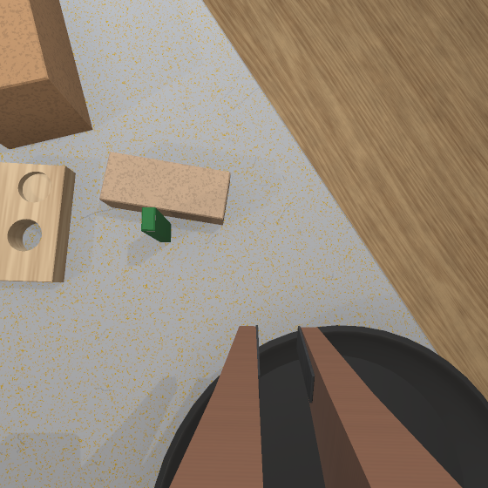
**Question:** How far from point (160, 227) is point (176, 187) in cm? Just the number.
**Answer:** 3

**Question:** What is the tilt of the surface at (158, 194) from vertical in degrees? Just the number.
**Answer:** 90

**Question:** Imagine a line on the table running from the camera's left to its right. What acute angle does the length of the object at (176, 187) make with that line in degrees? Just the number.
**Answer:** 9

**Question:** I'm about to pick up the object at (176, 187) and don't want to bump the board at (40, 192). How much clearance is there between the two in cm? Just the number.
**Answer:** 3

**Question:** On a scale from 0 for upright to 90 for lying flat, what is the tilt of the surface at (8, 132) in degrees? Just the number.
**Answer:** 0

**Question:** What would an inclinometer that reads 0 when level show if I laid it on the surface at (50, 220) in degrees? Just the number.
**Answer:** 0

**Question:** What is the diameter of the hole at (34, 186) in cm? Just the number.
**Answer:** 2

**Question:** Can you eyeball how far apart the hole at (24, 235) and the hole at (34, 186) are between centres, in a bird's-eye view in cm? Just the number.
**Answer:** 3

